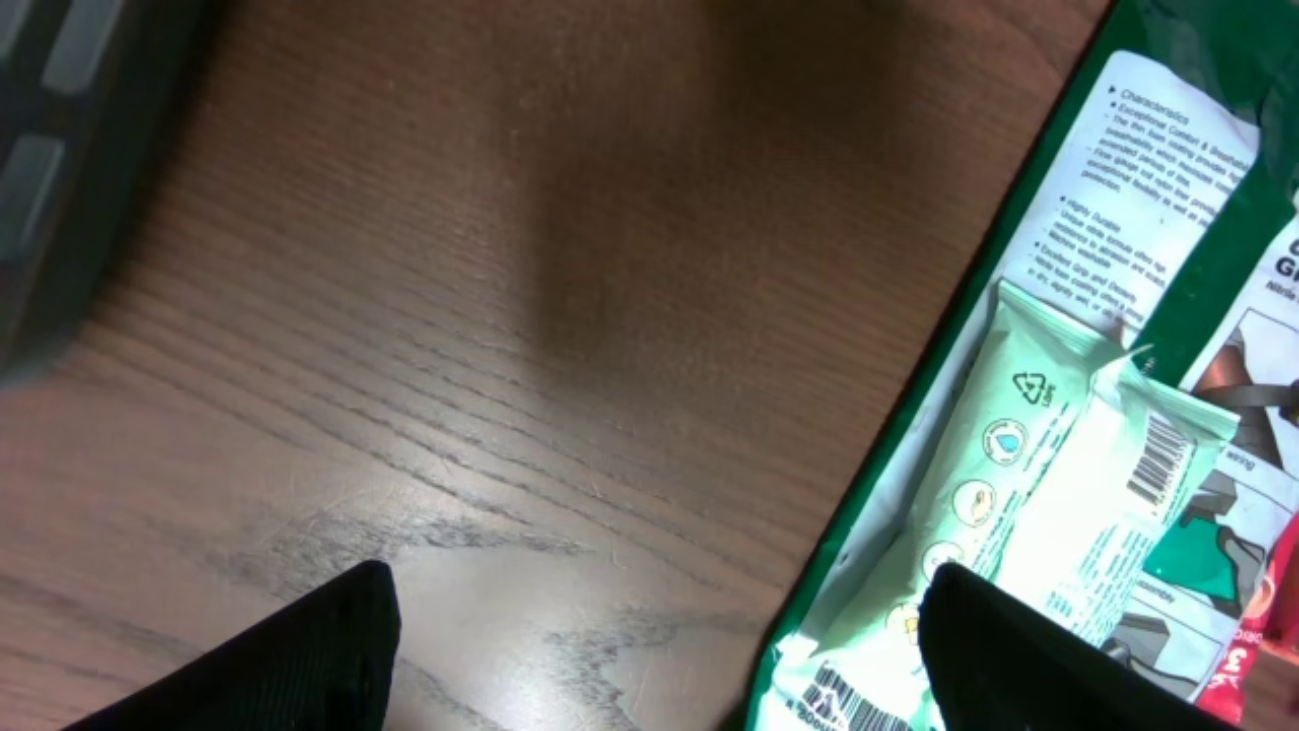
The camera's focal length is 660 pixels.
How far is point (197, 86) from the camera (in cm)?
17.6
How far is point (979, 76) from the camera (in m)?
0.198
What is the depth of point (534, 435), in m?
0.198
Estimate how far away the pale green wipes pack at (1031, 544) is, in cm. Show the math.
True size ≈ 6.9 cm
Opposite edges: (923, 484), (1126, 598)
Size in the image = √((1126 - 923)² + (598 - 484)²) = 233 px
Depth = focal length · true size / size in the image = 660 · 6.9 / 233 = 19.5 cm
